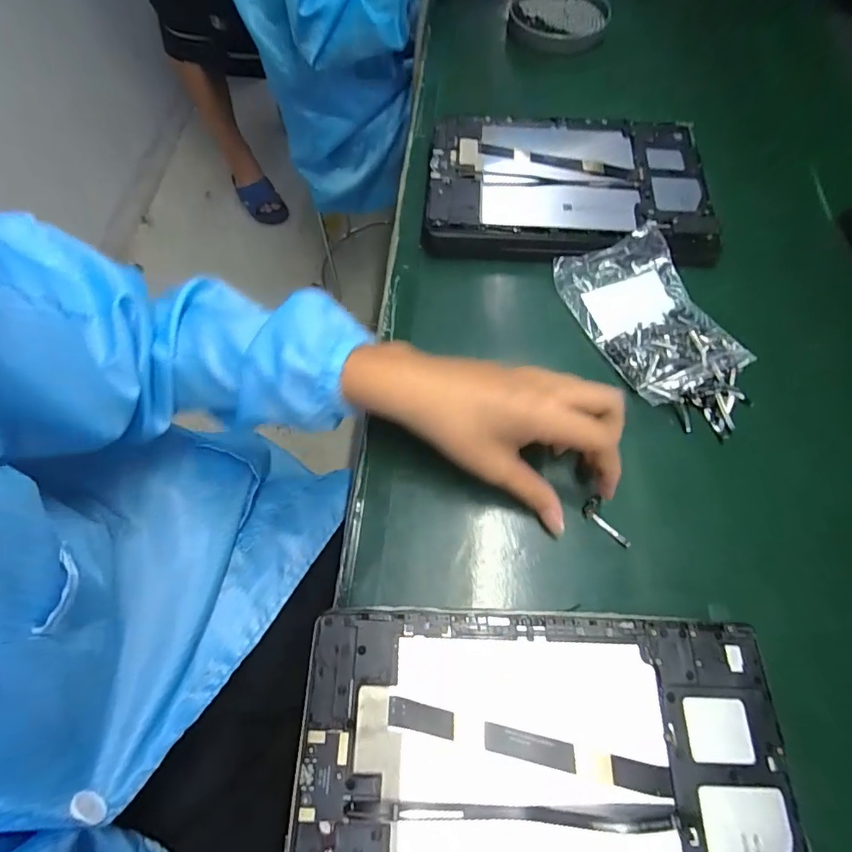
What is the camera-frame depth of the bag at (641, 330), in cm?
37.2
